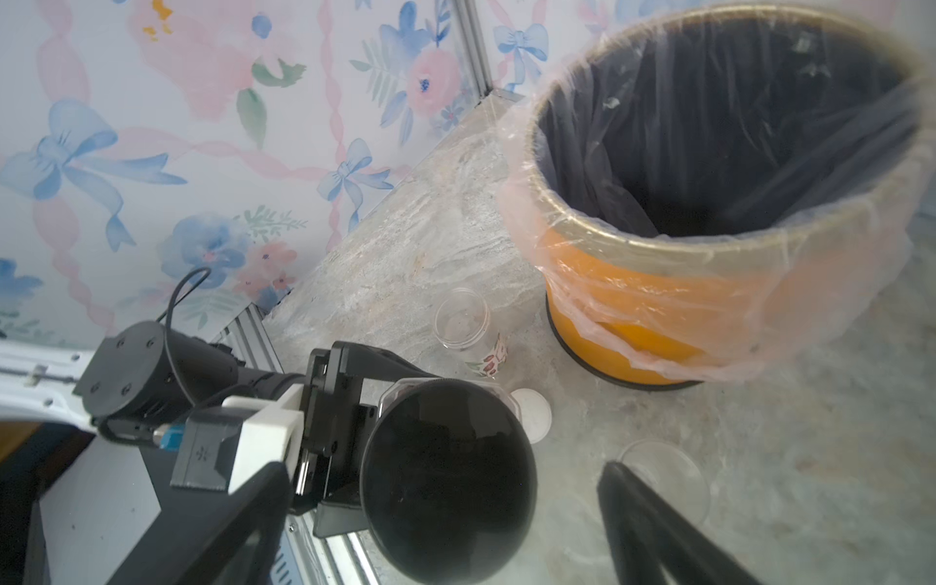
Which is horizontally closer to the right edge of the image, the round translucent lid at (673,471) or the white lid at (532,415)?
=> the round translucent lid
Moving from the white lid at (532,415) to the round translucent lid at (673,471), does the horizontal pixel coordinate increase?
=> yes
